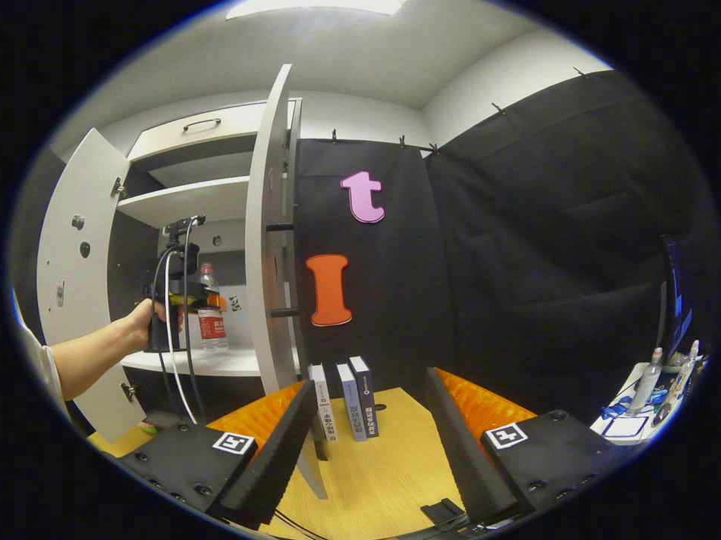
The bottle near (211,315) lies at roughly 42.6 cm from the camera.
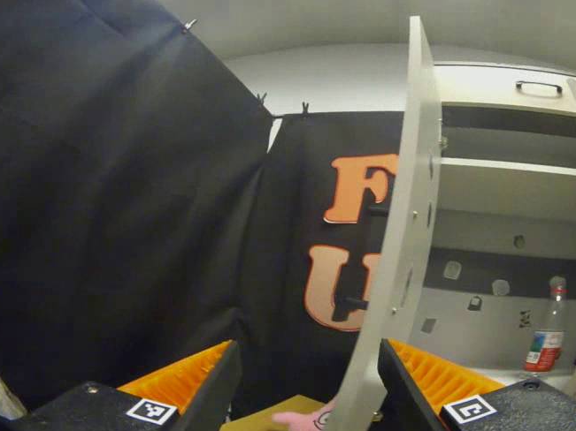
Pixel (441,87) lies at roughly 49.9 cm from the camera.
